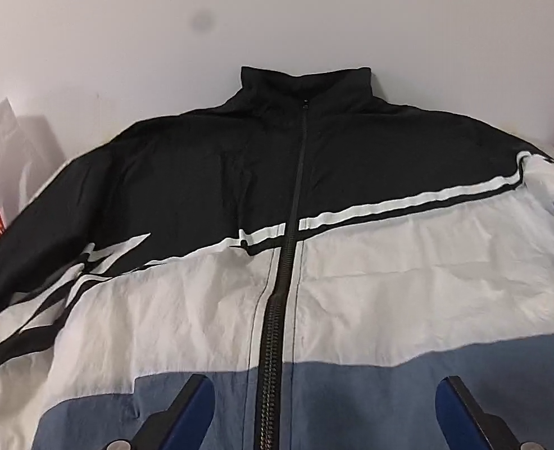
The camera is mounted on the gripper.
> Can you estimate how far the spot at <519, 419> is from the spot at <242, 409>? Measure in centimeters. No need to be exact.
I'd say 15 centimeters.
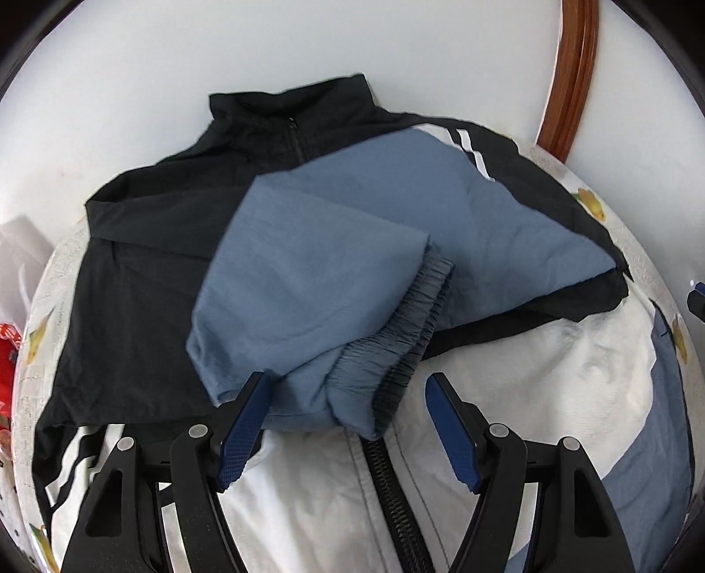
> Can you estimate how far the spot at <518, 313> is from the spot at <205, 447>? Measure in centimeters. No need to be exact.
I'd say 17 centimeters.
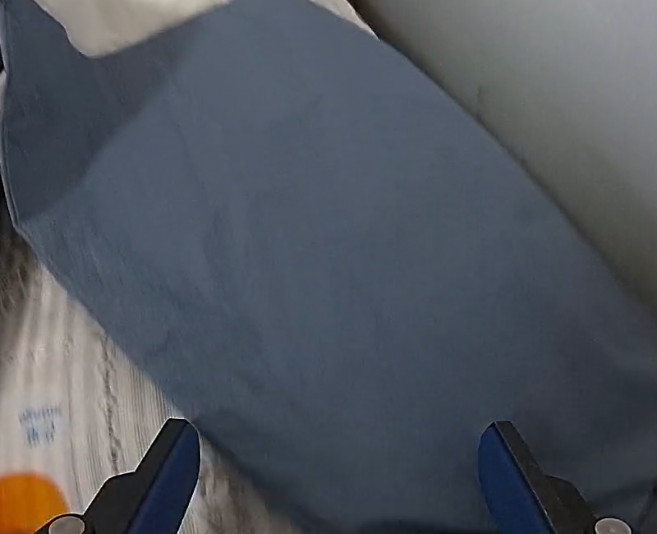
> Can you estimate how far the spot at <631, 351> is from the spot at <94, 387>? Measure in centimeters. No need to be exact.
I'd say 16 centimeters.
